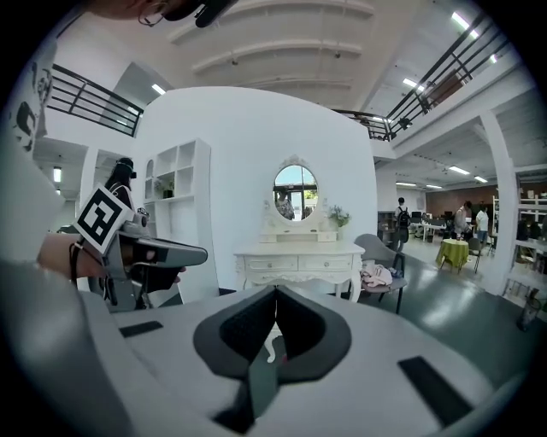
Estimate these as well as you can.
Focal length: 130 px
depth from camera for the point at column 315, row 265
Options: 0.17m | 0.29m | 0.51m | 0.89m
0.89m
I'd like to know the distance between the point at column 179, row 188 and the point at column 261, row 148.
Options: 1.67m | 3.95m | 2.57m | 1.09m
1.09m
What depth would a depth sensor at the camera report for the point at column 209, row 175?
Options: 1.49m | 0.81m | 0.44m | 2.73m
1.49m
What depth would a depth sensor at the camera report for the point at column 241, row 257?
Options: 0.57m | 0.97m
0.97m
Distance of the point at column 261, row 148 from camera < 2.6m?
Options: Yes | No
Yes
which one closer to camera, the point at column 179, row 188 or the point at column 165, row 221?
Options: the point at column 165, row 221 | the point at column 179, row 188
the point at column 179, row 188
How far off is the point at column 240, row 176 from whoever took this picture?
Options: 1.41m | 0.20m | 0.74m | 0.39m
1.41m
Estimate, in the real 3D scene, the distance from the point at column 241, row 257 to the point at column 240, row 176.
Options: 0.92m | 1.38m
0.92m
